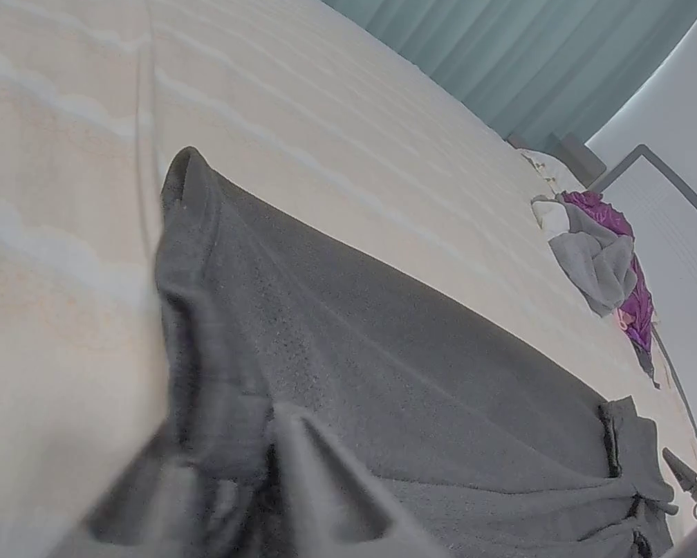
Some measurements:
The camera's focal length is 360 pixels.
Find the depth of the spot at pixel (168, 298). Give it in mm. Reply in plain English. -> Looking through the camera, the spot at pixel (168, 298) is about 97 mm away.
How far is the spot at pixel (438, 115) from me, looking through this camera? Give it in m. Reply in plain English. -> The distance from the camera to the spot at pixel (438, 115) is 0.673 m.
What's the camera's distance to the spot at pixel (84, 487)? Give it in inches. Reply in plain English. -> The spot at pixel (84, 487) sits 2.5 in from the camera.
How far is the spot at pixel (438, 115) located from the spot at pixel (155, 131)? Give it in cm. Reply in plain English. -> Taking depth into account, the spot at pixel (438, 115) and the spot at pixel (155, 131) are 64.6 cm apart.
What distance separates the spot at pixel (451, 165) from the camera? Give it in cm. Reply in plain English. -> The distance from the camera to the spot at pixel (451, 165) is 46.3 cm.
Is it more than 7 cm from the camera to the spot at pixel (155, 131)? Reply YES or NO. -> YES
